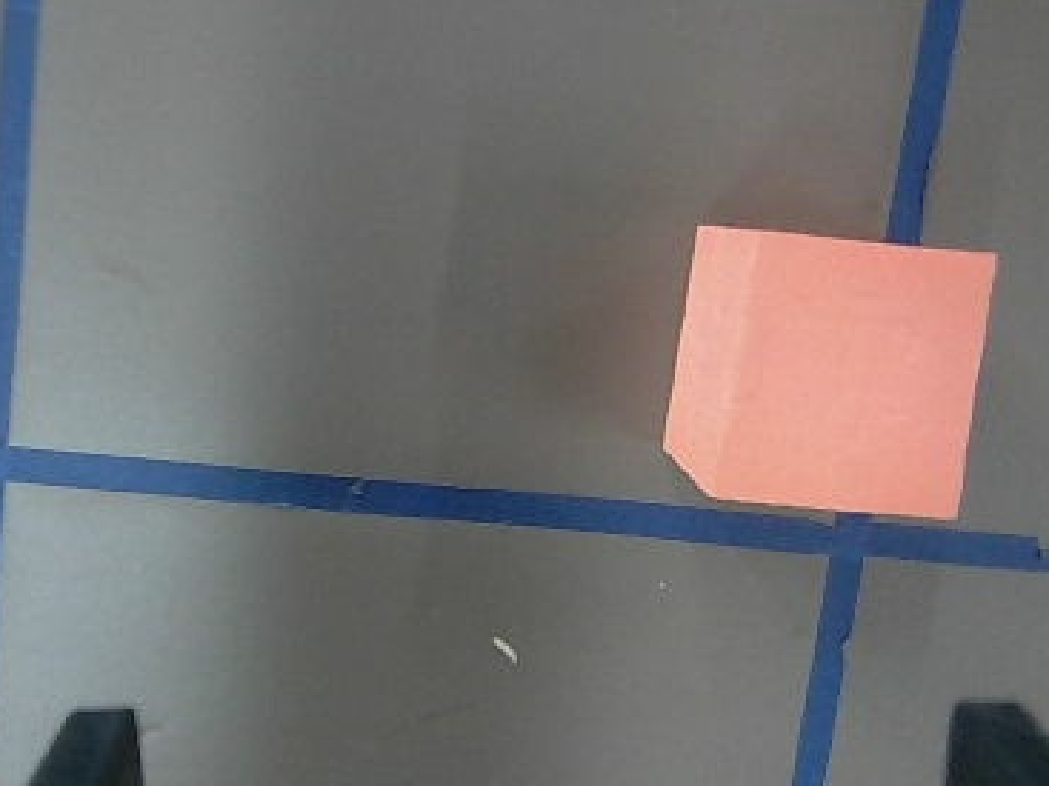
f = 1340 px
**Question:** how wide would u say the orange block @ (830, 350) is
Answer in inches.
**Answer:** approximately 2.9 in

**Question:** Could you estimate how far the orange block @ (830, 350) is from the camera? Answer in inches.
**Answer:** approximately 12.1 in

